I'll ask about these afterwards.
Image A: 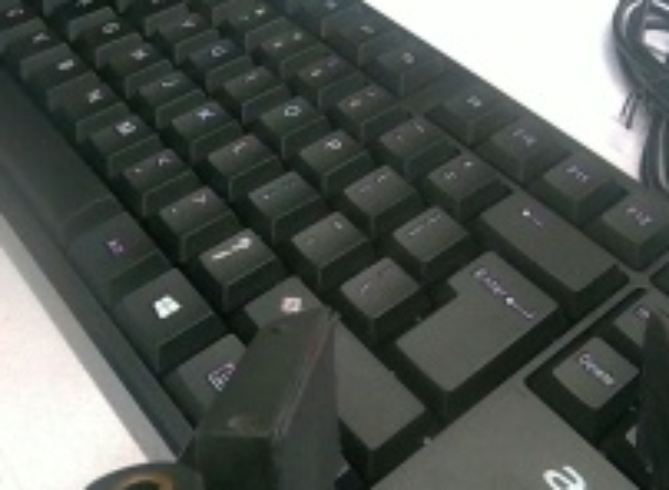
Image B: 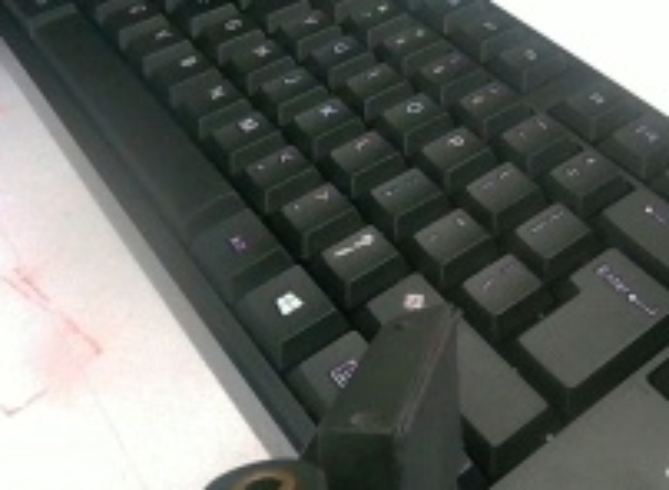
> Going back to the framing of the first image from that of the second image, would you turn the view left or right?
Right.
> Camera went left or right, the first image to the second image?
Left.
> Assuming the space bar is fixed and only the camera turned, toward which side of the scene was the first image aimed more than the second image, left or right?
Right.
